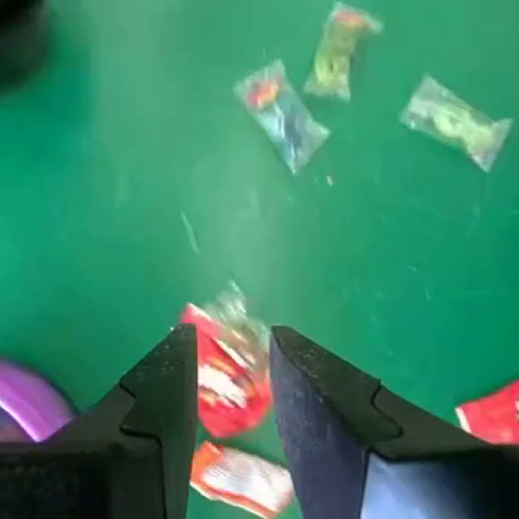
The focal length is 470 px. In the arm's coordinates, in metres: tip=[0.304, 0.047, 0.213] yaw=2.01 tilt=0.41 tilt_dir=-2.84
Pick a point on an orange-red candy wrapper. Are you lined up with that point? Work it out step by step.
Orange-red candy wrapper: at (235, 477)
Where the gripper would land: (190, 309)
Offset right in the image ≈ 0.030 m
Offset up in the image ≈ -0.113 m
Image right, in the arm's axes = (cos(yaw), sin(yaw)) = (cos(2.01), sin(2.01)) = (-0.425, 0.905)
Image up, in the arm's axes = (-sin(yaw), cos(yaw)) = (-0.905, -0.425)
Move = offset right × image right + offset up × image up = 0.030 × (-0.425, 0.905) + (-0.113) × (-0.905, -0.425) = (0.090, 0.075) m
Target = tip + move = (0.304, 0.047) + (0.090, 0.075) = (0.394, 0.122) m
Length of the move = √(0.090² + 0.075²) = 0.117 m
Lined up (within 0.02 m)? 0.117 ≥ 0.02, so no
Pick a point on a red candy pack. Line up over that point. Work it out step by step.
Red candy pack: at (235, 395)
Where the gripper would land: (190, 309)
Offset right in the image ≈ 0.029 m
Offset up in the image ≈ -0.058 m
Image right, in the arm's axes = (cos(yaw), sin(yaw)) = (cos(2.01), sin(2.01)) = (-0.425, 0.905)
Image up, in the arm's axes = (-sin(yaw), cos(yaw)) = (-0.905, -0.425)
Move = offset right × image right + offset up × image up = 0.029 × (-0.425, 0.905) + (-0.058) × (-0.905, -0.425) = (0.040, 0.051) m
Target = tip + move = (0.304, 0.047) + (0.040, 0.051) = (0.344, 0.098) m
Length of the move = √(0.040² + 0.051²) = 0.065 m
Lined up already (within 0.02 m)? 0.065 ≥ 0.02, so no
